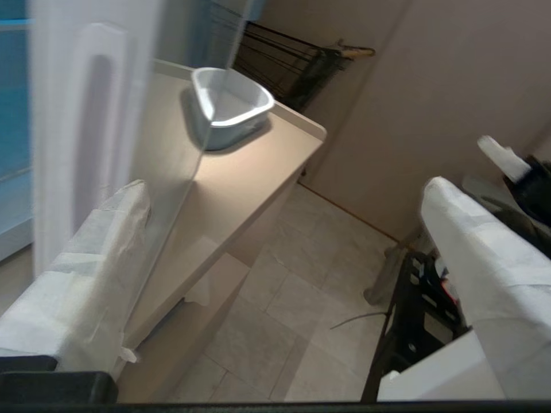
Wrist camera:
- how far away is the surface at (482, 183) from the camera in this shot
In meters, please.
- About 1.76 metres
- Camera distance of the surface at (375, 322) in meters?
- About 1.85 metres
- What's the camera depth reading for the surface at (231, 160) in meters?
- About 0.71 metres
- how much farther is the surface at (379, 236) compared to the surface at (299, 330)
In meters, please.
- About 0.75 metres
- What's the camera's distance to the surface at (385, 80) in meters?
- About 1.88 metres
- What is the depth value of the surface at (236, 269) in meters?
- About 1.23 metres
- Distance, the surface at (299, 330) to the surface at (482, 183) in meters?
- About 1.06 metres
